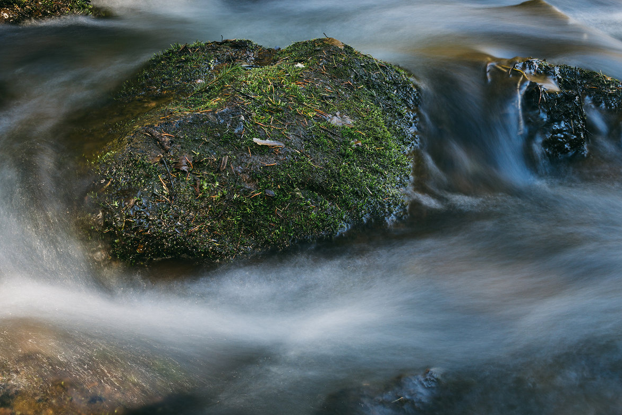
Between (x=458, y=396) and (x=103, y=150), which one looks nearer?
(x=458, y=396)

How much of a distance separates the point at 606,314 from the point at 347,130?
264cm

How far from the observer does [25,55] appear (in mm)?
5778

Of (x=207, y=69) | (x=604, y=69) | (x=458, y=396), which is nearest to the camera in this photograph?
(x=458, y=396)

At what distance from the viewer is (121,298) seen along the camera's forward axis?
3361mm

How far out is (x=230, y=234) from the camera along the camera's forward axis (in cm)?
358

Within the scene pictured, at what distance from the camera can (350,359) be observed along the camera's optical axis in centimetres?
309

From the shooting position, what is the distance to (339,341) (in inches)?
127

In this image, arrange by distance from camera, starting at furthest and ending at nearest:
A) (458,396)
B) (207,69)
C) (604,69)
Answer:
(604,69) → (207,69) → (458,396)

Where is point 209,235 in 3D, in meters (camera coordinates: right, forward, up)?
(-0.85, 3.52, -0.24)

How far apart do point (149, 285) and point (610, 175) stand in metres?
5.43

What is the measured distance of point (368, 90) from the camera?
468 cm

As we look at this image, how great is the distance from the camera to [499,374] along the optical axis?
2.89 metres

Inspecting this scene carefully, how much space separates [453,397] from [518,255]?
186cm

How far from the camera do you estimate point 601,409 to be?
264 centimetres

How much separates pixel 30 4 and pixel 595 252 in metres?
8.27

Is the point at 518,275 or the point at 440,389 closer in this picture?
the point at 440,389

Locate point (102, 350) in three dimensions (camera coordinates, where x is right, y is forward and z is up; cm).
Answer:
(-144, 291, -99)

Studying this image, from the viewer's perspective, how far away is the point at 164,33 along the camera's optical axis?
6.68 metres

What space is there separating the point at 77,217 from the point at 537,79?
5451mm

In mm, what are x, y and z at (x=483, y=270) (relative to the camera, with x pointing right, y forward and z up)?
(1596, 3926, -577)

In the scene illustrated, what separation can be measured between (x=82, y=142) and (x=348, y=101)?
2.65 meters

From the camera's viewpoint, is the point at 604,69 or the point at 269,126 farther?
the point at 604,69
